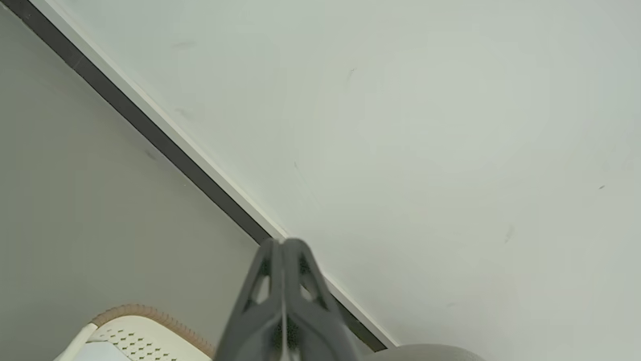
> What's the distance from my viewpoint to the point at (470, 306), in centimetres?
Its depth is about 90.7cm.
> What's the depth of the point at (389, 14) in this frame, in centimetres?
Roughly 59.8cm.
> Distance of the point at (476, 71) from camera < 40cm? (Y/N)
N
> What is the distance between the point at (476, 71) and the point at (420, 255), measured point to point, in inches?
About 15.1in, straight-line.
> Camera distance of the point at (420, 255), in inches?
I'd say 33.1in.
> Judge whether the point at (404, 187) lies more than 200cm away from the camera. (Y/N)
N
